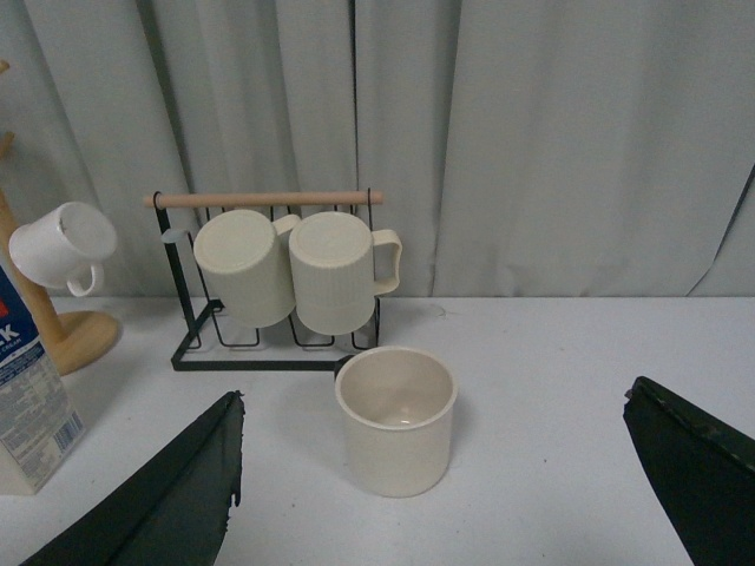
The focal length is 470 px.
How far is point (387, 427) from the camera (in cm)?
32.7
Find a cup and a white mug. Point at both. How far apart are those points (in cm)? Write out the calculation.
Cup: pixel (396, 392), depth ≈ 42.3 cm
White mug: pixel (332, 244), depth ≈ 41.7 cm
Gap across the image ≈ 14.4 cm
Depth gap = 42.3 − 41.7 = 0.6 cm
Distance = √(gap across the image² + depth gap²) = √(14.4² + 0.6²) = 14.4 cm
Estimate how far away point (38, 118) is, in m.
0.502
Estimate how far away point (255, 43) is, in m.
0.459
